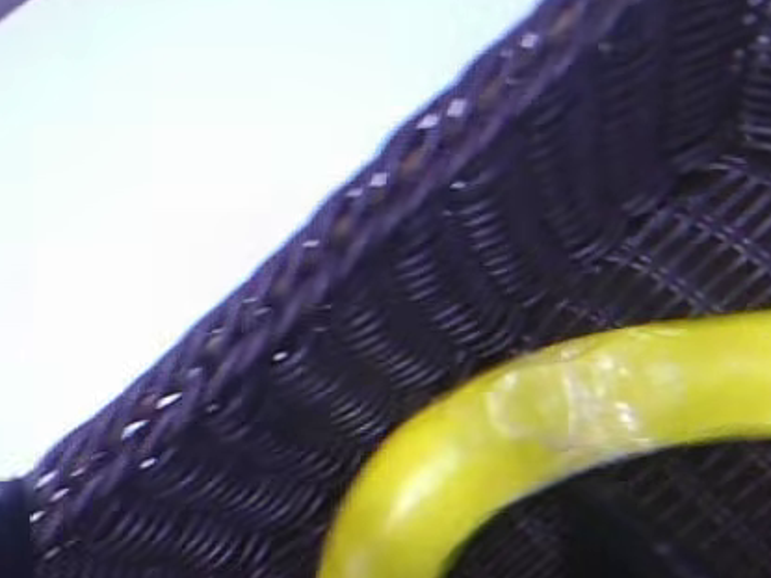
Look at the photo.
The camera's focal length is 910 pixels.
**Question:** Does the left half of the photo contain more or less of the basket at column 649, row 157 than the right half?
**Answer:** less

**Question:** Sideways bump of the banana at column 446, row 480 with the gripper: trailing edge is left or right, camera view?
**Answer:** left

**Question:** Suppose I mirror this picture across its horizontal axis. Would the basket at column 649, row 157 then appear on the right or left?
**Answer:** right

